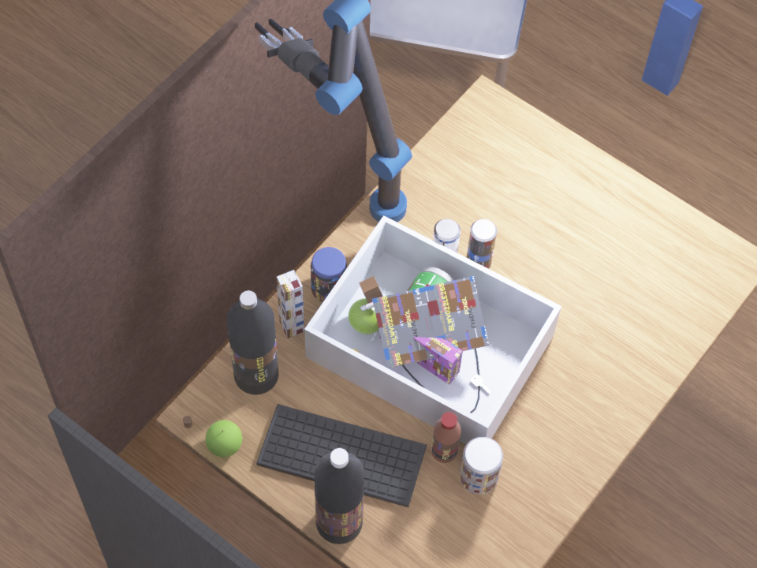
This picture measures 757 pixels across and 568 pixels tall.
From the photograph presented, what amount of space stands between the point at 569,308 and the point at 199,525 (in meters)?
0.978

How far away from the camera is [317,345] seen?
115.96 inches

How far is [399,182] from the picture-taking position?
308.7 cm

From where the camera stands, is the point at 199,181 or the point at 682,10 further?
the point at 682,10

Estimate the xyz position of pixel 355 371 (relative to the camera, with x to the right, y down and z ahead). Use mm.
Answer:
(-45, 170, 2946)

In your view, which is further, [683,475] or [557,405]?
[683,475]

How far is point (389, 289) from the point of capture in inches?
121.95

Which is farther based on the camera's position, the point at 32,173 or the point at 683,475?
the point at 32,173

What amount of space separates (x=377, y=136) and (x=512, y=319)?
0.466 meters

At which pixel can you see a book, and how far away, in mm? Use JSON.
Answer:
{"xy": [430, 319], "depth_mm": 2936}

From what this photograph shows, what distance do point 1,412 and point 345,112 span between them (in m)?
1.149

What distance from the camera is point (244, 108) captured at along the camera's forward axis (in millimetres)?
3253

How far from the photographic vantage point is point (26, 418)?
3824 mm

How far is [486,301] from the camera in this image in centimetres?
307.5

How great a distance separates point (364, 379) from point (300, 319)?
17.7 centimetres

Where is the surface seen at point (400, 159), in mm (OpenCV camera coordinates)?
(44, -246, 3011)

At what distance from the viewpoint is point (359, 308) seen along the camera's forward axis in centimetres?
299.5

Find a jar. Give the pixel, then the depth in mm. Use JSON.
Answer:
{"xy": [326, 271], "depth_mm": 2987}

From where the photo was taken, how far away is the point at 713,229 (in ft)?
10.463
